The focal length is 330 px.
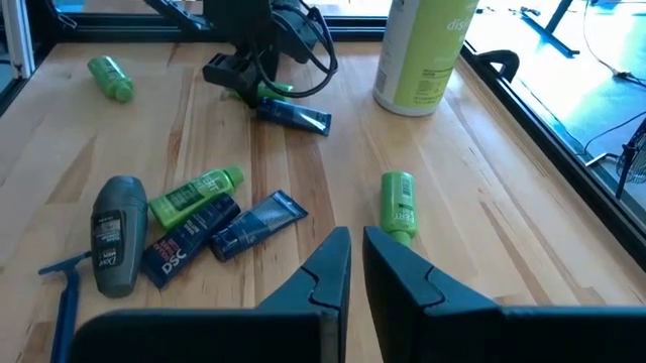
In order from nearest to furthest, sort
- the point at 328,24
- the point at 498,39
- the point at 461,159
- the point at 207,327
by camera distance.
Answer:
the point at 207,327 < the point at 461,159 < the point at 328,24 < the point at 498,39

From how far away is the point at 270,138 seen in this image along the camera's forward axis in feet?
1.418

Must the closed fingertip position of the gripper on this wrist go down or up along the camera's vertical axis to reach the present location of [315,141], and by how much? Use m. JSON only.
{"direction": "up", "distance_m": 0.071}

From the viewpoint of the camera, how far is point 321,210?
36.3cm

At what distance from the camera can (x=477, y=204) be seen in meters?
0.388

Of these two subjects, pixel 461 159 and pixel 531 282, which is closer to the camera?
pixel 531 282

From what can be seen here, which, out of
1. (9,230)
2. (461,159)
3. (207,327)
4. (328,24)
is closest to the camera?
(207,327)

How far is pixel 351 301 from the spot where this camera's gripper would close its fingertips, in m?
0.211

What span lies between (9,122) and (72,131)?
79mm

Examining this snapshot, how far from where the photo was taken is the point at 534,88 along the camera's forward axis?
2163mm

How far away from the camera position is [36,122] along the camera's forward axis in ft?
1.351

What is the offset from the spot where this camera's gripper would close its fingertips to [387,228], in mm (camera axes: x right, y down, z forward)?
(48, 30, 224)

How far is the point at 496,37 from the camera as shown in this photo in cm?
264.9

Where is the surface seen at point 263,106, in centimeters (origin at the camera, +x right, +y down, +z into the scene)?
(-8.8, -10.0, 43.8)

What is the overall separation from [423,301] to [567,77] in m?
2.904

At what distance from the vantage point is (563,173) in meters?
0.432

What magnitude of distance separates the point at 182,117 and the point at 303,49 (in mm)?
191

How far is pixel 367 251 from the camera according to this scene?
9.4 centimetres

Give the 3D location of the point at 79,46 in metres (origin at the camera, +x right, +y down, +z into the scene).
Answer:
(-0.415, -0.222, 0.533)

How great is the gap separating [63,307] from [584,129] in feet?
7.866

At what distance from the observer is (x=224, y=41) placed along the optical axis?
58.5cm

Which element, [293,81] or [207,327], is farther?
[293,81]

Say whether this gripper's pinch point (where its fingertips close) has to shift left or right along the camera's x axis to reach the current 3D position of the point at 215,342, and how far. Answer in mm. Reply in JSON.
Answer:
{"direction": "left", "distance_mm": 23}

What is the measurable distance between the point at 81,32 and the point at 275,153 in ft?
1.381

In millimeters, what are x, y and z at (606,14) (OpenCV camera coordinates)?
(2645, -1591, 3088)

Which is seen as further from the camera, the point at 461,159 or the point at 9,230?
the point at 461,159

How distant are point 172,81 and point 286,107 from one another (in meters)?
0.199
